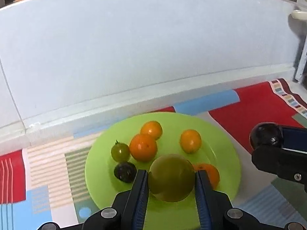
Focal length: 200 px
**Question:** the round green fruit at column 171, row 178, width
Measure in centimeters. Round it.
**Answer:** Around 3 centimeters, I'd say.

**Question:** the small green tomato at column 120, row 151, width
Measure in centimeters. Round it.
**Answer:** Around 3 centimeters, I'd say.

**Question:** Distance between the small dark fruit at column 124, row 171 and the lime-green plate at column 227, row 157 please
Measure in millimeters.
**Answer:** Looks like 146 millimeters.

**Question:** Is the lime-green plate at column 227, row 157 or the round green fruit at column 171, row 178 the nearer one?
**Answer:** The round green fruit is nearer the lens.

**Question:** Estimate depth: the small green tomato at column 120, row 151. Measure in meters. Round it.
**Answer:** It's 0.27 meters away.

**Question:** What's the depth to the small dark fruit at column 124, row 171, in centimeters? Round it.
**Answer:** It's roughly 25 centimeters from the lens.

